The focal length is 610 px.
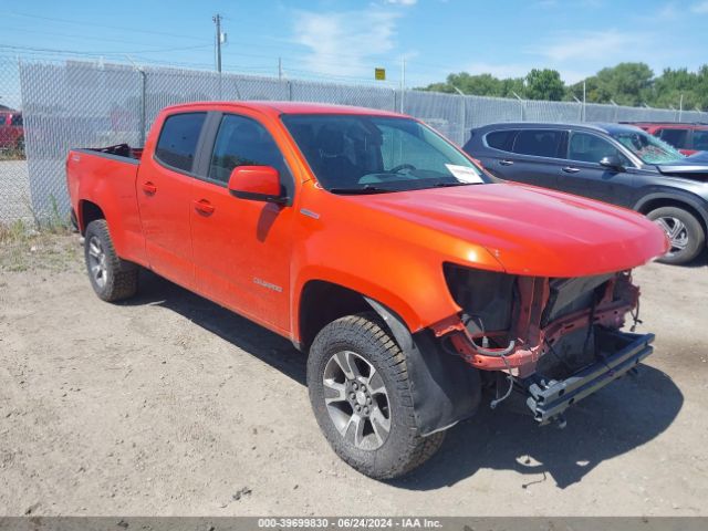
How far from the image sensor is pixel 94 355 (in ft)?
15.5

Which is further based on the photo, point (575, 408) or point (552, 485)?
point (575, 408)

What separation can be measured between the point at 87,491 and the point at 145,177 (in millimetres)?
2604

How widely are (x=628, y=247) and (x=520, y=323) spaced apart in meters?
0.66

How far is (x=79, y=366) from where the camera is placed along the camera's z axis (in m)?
4.52

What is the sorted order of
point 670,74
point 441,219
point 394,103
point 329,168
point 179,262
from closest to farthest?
point 441,219 → point 329,168 → point 179,262 → point 394,103 → point 670,74

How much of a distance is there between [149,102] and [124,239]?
533 cm

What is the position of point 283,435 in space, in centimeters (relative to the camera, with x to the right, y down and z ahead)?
(-42, 101, 364)

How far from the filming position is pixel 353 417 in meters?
3.32

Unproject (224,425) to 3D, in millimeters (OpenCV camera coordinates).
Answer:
(-791, 973, 3744)

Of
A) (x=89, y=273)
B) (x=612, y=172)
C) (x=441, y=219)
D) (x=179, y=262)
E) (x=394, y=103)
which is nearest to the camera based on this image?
(x=441, y=219)

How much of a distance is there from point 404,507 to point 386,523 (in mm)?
153

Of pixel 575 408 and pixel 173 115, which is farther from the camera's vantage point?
pixel 173 115

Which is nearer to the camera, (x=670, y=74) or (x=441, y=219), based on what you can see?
(x=441, y=219)

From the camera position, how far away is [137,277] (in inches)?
230

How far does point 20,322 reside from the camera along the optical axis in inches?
214

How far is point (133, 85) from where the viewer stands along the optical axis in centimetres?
980

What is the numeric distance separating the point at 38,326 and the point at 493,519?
4.21 metres

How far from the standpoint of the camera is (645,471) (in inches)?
130

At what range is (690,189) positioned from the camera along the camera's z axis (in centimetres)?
781

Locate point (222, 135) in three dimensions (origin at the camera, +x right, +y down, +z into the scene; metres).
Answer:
(-0.92, -0.91, 4.30)

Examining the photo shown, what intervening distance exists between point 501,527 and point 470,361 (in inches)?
32.2

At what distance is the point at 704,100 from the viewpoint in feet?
174
